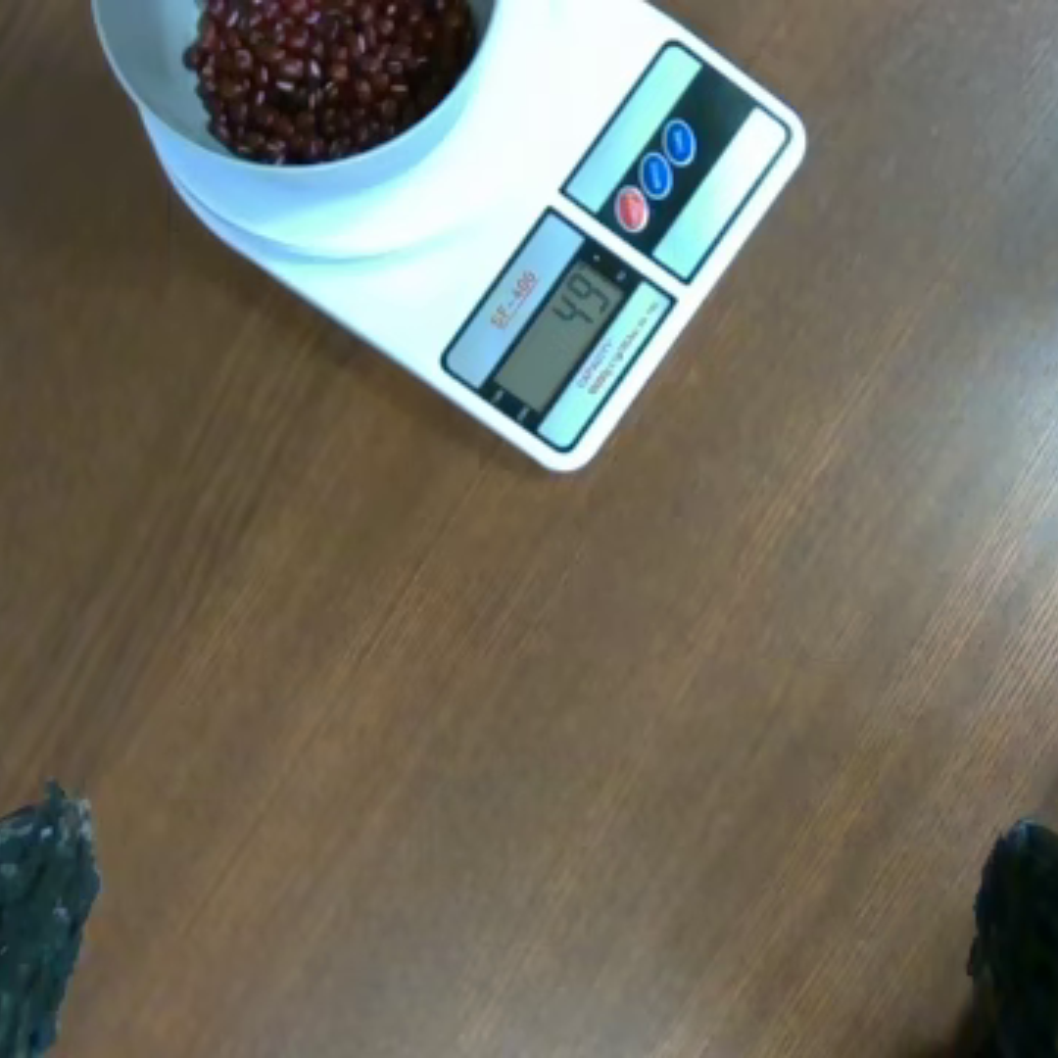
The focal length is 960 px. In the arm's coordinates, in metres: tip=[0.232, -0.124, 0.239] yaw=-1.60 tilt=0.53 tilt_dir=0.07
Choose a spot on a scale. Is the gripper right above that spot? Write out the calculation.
Scale: pixel (521, 260)
Spot straight below the gripper: (586, 671)
Gap right in the picture ~ -0.023 m
Gap up in the picture ~ 0.143 m
Picture right, in the arm's axes = (cos(yaw), sin(yaw)) = (cos(-1.60), sin(-1.60)) = (-0.029, -1.000)
Picture up, in the arm's axes = (-sin(yaw), cos(yaw)) = (1.000, -0.029)
Move = gap right * picture right + gap up * picture up = -0.023 * (-0.029, -1.000) + 0.143 * (1.000, -0.029) = (0.144, 0.019) m
Target = tip + move = (0.232, -0.124) + (0.144, 0.019) = (0.376, -0.105) m
Distance to move = sqrt(0.144**2 + 0.019**2) = 0.145 m
Lined up (within 0.02 m)? 0.145 >= 0.02, so no
